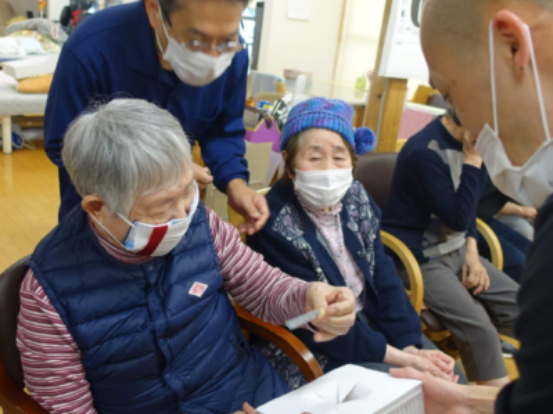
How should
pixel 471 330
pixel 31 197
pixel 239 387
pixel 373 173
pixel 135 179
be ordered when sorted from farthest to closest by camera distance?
pixel 31 197 → pixel 373 173 → pixel 471 330 → pixel 239 387 → pixel 135 179

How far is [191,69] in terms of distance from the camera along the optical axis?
5.10 feet

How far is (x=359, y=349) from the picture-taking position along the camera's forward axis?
164 centimetres

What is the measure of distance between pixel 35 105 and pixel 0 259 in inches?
98.9

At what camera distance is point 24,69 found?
543cm

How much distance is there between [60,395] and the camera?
1.14 metres

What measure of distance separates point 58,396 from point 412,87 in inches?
246

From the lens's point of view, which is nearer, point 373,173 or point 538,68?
point 538,68

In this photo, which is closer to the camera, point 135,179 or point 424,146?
point 135,179

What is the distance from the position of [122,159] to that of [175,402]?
24.1 inches

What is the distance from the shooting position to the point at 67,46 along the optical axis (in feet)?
5.12

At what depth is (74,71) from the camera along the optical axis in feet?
5.04

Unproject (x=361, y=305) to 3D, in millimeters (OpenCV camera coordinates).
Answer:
(300, 351, 1887)

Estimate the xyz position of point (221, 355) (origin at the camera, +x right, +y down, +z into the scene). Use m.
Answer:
(-0.15, 0.39, 1.40)

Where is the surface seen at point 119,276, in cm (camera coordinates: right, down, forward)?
(-37, 16, 124)

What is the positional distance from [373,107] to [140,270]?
2.14 metres

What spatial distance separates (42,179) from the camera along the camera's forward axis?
4.64 meters

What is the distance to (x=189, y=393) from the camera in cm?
132

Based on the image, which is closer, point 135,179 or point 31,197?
point 135,179

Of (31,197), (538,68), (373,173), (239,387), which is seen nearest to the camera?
(538,68)

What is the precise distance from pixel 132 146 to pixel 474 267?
1718mm

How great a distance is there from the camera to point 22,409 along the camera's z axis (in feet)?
3.63

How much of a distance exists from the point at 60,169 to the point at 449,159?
1.51 m
